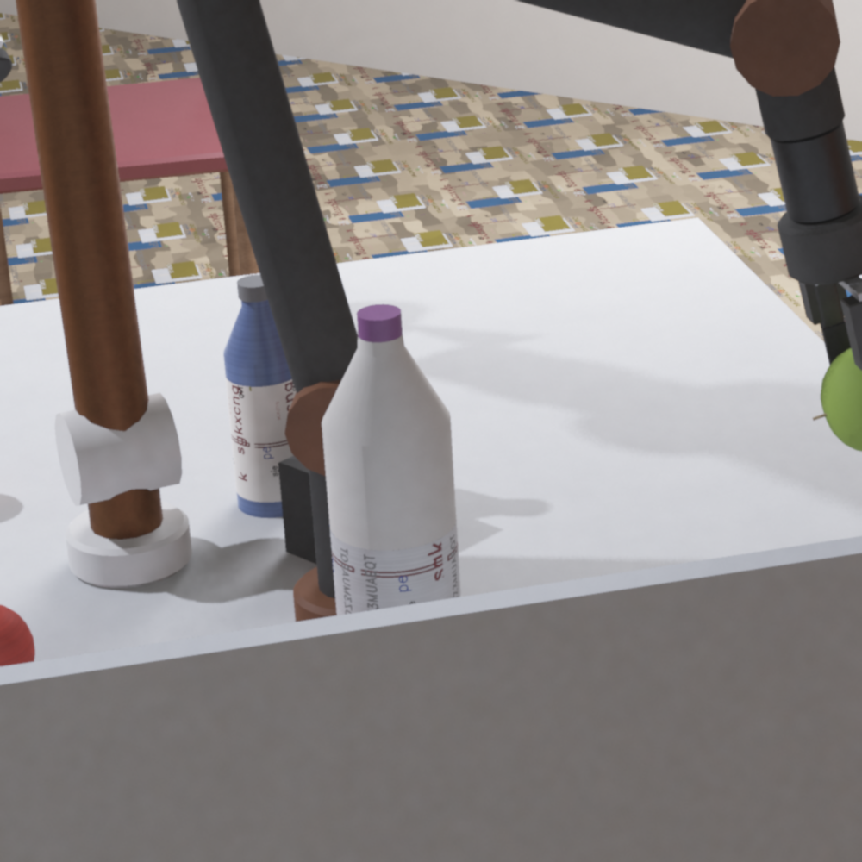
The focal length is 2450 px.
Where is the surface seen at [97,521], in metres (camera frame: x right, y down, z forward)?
(-0.268, 0.073, 1.970)

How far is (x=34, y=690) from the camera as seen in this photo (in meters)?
1.321

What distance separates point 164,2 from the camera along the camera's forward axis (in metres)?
5.901

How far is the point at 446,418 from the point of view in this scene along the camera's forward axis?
65.16 inches

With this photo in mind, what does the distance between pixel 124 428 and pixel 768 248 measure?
2.586 m

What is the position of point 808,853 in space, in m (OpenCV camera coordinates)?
(0.228, 0.255, 1.477)

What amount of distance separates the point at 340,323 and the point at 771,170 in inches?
122.23

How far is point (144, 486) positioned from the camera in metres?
1.955

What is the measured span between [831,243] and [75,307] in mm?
594

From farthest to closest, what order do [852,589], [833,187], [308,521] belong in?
[308,521], [833,187], [852,589]

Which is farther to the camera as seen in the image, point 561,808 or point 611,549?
point 611,549

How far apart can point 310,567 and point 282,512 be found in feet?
0.331

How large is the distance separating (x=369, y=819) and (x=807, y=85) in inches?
22.96

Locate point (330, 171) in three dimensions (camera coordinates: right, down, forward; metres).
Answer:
(-0.201, -0.519, 4.900)

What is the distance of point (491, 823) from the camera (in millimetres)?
1419

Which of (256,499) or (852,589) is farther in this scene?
(256,499)

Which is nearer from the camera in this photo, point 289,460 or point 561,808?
point 561,808

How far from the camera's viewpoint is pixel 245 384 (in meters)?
2.022

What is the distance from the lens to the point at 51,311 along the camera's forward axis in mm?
2549

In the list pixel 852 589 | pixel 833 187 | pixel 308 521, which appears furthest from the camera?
pixel 308 521

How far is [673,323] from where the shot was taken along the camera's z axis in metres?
2.423

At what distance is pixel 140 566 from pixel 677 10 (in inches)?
25.35

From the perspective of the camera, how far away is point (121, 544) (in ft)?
6.429
